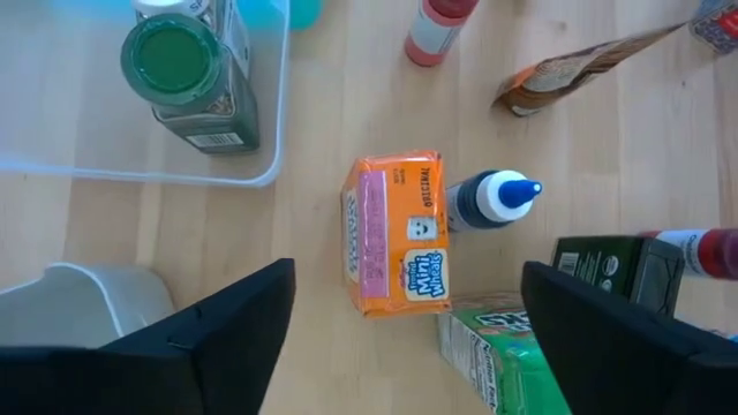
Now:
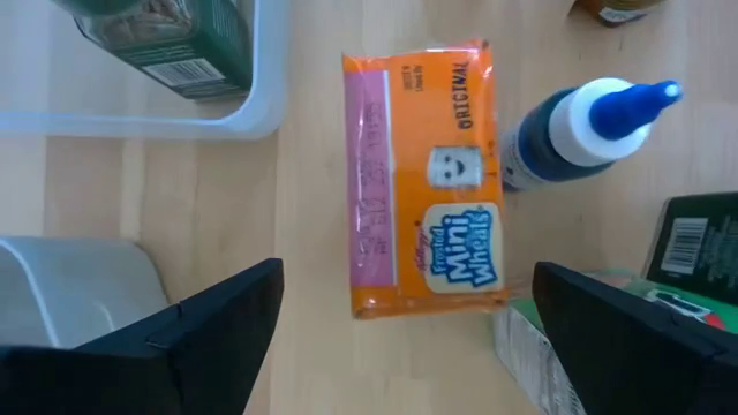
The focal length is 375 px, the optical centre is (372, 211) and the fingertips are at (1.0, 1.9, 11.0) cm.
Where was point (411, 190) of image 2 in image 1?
[397, 241]
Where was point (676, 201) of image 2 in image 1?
[562, 240]
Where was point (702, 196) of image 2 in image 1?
[577, 237]
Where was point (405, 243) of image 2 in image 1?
[394, 272]
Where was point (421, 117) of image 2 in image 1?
[403, 199]
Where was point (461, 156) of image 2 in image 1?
[426, 222]
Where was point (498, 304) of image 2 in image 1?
[445, 307]
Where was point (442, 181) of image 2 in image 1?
[415, 236]
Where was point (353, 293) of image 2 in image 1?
[362, 300]
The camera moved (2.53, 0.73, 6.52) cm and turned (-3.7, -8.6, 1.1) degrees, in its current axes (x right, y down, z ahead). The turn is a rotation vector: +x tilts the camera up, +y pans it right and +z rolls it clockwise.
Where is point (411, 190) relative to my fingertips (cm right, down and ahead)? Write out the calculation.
Match in image 1: (397, 241)
Lens distortion: small
Corrected for the turn = (397, 241) rotated by (3.7, 8.6, -1.1) degrees = (455, 216)
Parallax in x = 455 - 411 = 44 px
Pixels from centre = 455 - 372 = 83 px
Depth = (focal length · move right - pixels from centre · move ahead) / parallax = (375 · 2.53 - 83 · 6.52) / 44 = (948.75 - 541.16) / 44 = 407.59 / 44 = 9.3 cm
Right of the camera = (x - centre x) · depth / focal length = (411 - 372) · 9.3 / 375 = 1.0 cm
Down from the camera = (y - centre y) · depth / focal length = (190 - 211) · 9.3 / 375 = -0.5 cm
Offset = (right, down, depth) - fingertips = (1.0, -0.5, 9.3) - (1.0, 1.9, 11.0) = (0.0, -2.4, -1.7) cm
If I closed now, would that point be between the fingertips? no
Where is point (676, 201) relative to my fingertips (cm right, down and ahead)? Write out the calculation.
Match in image 1: (562, 240)
Lens distortion: small
Corrected for the turn = (562, 240) rotated by (3.7, 8.6, -1.1) degrees = (639, 213)
Parallax in x = 639 - 676 = -37 px
Pixels from centre = 639 - 372 = 267 px
Depth = (focal length · move right - pixels from centre · move ahead) / parallax = (375 · 2.53 - 267 · 6.52) / (-37) = (948.75 - 1740.84) / (-37) = -792.09 / (-37) = 21.4 cm
Right of the camera ≈ 17.6 cm
Down from the camera ≈ -0.6 cm
Offset = (right, down, depth) - fingertips = (17.6, -0.6, 21.4) - (1.0, 1.9, 11.0) = (16.6, -2.5, 10.4) cm
If I closed now, would that point be between the fingertips? no
